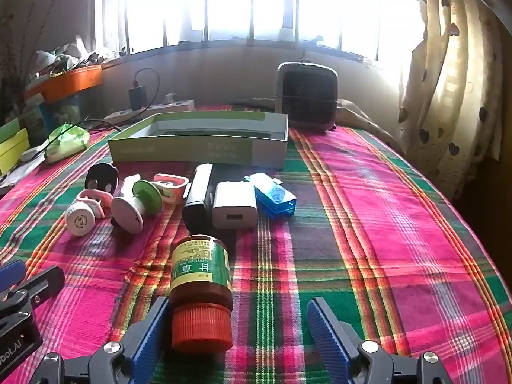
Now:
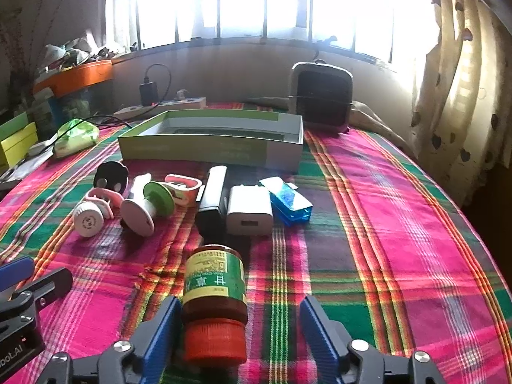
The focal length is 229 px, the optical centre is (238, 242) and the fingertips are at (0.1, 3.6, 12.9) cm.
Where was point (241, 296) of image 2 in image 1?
[226, 282]
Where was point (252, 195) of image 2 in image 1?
[237, 190]
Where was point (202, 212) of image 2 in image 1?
[188, 206]
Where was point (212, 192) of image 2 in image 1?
[198, 188]
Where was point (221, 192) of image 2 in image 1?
[207, 187]
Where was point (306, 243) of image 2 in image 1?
[290, 234]
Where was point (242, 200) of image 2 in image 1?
[227, 194]
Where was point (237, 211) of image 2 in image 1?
[222, 205]
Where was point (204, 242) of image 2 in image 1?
[190, 234]
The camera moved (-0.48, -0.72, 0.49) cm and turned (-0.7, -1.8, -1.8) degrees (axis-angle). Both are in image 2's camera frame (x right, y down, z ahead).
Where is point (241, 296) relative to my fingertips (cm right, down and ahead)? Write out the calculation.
In image 1: (226, 282)
Lens distortion: small
Corrected for the turn = (226, 282) rotated by (0.7, 1.8, 1.8) degrees = (232, 279)
Shift in y = 279 - 296 = -17 px
Pixels from centre = 279 - 242 = 37 px
Depth = (focal length * move down - pixels from centre * move ahead) / shift = (229 * (-0.72) - 37 * 0.49) / (-17) = (-164.88 - 18.13) / (-17) = -183.01 / (-17) = 10.8 cm
Right of the camera = (x - centre x) * depth / focal length = (241 - 238) * 10.8 / 229 = 0.1 cm
Down from the camera = (y - centre y) * depth / focal length = (296 - 242) * 10.8 / 229 = 2.5 cm
Offset = (right, down, depth) - fingertips = (0.1, 2.5, 10.8) - (0.1, 3.6, 12.9) = (0.0, -1.1, -2.1) cm
Between the fingers? maybe
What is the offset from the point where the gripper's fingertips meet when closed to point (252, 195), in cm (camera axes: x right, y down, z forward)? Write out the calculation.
In image 1: (237, 190)
Lens distortion: small
Corrected for the turn = (237, 190) rotated by (0.7, 1.8, 1.8) degrees = (246, 187)
Shift in y = 187 - 195 = -8 px, too small to triangulate
Depth ≈ 17.3 cm
Right of the camera = (x - centre x) * depth / focal length = (252 - 238) * 17.3 / 229 = 1.1 cm
Down from the camera = (y - centre y) * depth / focal length = (195 - 242) * 17.3 / 229 = -3.6 cm
Offset = (right, down, depth) - fingertips = (1.1, -3.6, 17.3) - (0.1, 3.6, 12.9) = (1.0, -7.2, 4.4) cm
Between the fingers? no
